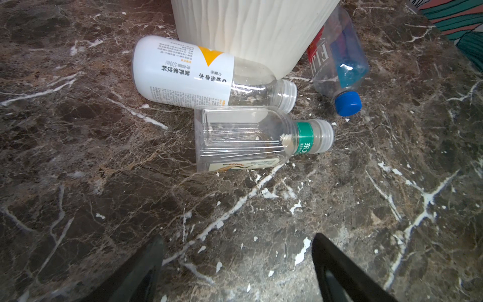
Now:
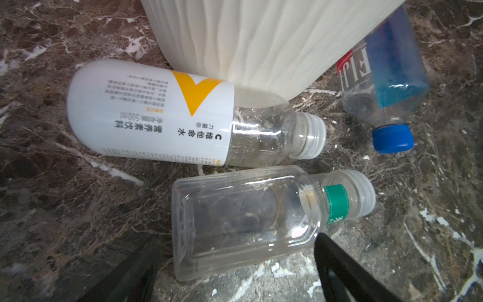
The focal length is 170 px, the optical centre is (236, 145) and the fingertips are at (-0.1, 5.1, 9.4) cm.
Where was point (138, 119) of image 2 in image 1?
[175, 65]
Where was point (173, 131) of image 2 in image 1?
[196, 75]
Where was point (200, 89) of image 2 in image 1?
[213, 53]
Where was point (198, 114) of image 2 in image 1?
[212, 65]
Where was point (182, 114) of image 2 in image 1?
[202, 65]
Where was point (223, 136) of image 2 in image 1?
[227, 80]
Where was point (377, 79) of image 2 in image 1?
[332, 61]
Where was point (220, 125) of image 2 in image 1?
[225, 74]
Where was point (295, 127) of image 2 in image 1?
[275, 88]
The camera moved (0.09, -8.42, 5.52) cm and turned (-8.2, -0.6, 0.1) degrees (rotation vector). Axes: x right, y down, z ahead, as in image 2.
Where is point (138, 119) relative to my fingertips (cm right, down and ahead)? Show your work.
Same point in image 1: (175, 65)
Lens distortion: small, but non-square pixels can throw off triangulation
Depth by eye: about 10.5 cm
Right of the camera = (x - centre x) * depth / focal length = (138 - 236) * 10.5 / 170 = -6.1 cm
Down from the camera = (y - centre y) * depth / focal length = (119 - 145) * 10.5 / 170 = -1.6 cm
Offset = (right, down, depth) - fingertips = (-6.1, -1.6, 10.5) - (-0.1, 5.1, 9.4) = (-6.0, -6.7, 1.1) cm
Would the fingertips close on that exact spot? no
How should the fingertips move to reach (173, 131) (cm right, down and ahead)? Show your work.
Same point in image 1: (196, 75)
Lens distortion: small
Corrected for the turn = (196, 75) rotated by (8.2, 0.6, -0.1) degrees = (195, 45)
Shift in y = 45 - 131 = -86 px
Pixels from centre = 45 - 145 = -100 px
Depth = (focal length * move down - pixels from centre * move ahead) / shift = (170 * (-8.42) - (-100) * 5.52) / (-86) = (-1431.4 - (-552)) / (-86) = -879.4 / (-86) = 10.2 cm
Right of the camera = (x - centre x) * depth / focal length = (173 - 236) * 10.2 / 170 = -3.8 cm
Down from the camera = (y - centre y) * depth / focal length = (131 - 145) * 10.2 / 170 = -0.8 cm
Offset = (right, down, depth) - fingertips = (-3.8, -0.8, 10.2) - (-0.1, 5.1, 9.4) = (-3.7, -5.9, 0.8) cm
Would the fingertips close on that exact spot? no
